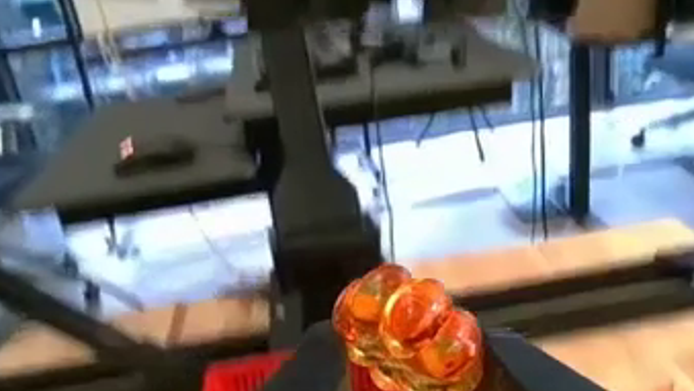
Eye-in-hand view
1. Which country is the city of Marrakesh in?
Marrakesh is in Morocco.
2. How far away from the viewer does the spot at [326, 220] sit in m? Leave out the unit.
0.52
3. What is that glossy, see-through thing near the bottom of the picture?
It looks like a small translucent orange trinket with rounded, lumpy shapes, though I can't tell exactly what it represents.
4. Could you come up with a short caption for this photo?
A shiny orange object held up in front of a blurry room with dark tables.
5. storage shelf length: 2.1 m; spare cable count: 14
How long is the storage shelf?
2.1 m
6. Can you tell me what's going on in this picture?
A gripper seems to be holding a shiny orange object above something red, with dark tables, black supports, cables and a bright floor blurred behind it.
